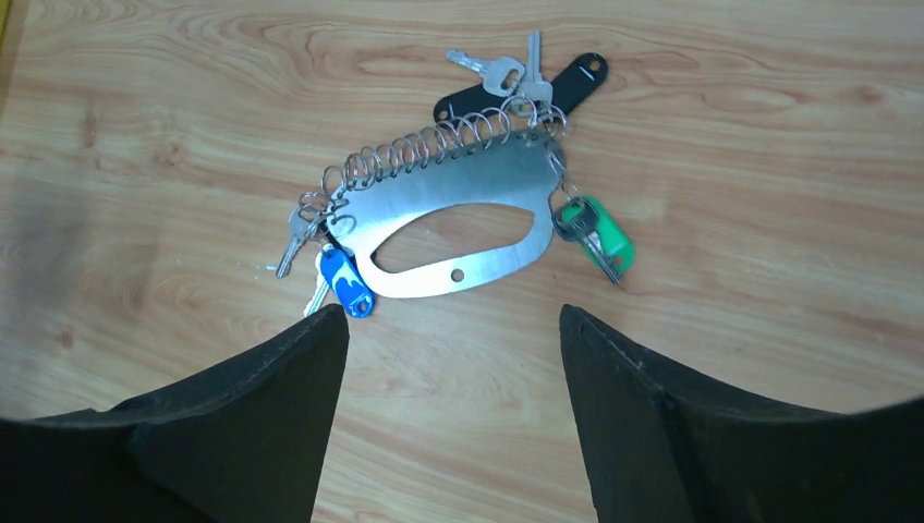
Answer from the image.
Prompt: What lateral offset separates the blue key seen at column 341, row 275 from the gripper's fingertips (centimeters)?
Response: left by 6.8

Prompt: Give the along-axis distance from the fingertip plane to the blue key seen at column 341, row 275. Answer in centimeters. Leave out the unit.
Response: 10.0

